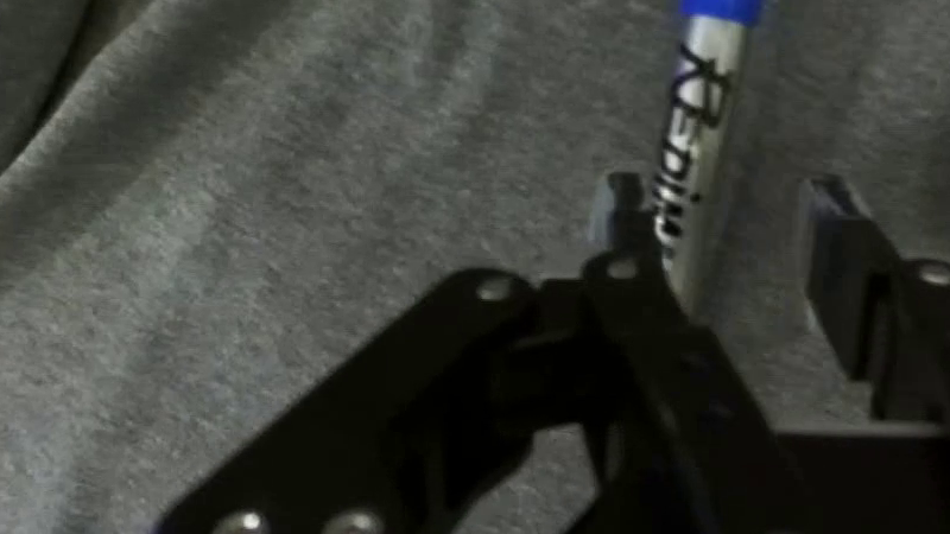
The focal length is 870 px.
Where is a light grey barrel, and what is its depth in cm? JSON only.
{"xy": [704, 107], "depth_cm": 19.3}
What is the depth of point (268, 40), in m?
0.236
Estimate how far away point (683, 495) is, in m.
0.077
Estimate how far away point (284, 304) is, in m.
0.237
